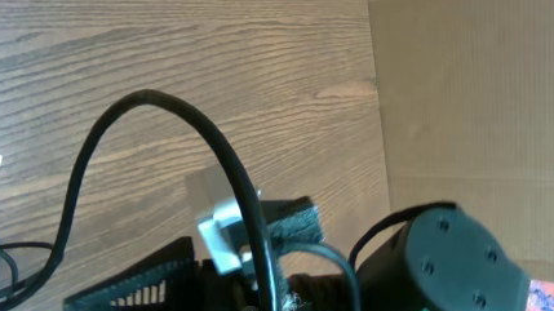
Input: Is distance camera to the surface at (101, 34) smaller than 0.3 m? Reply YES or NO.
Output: NO
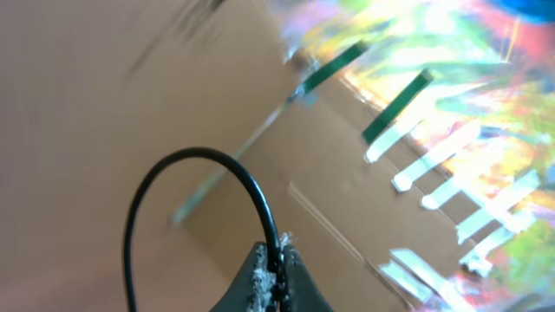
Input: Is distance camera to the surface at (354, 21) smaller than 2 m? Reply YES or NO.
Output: YES
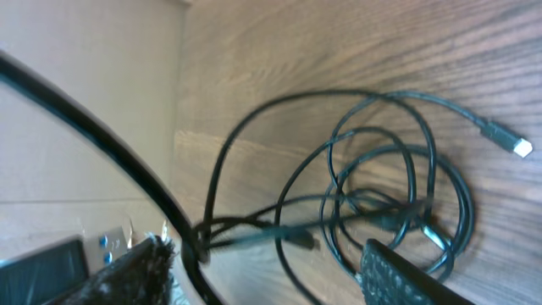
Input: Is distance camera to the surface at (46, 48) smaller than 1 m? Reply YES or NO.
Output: YES
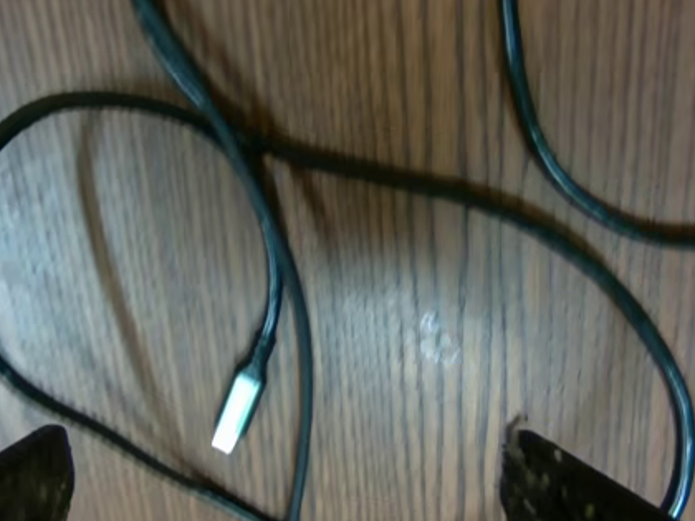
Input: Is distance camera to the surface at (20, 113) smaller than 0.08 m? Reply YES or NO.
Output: NO
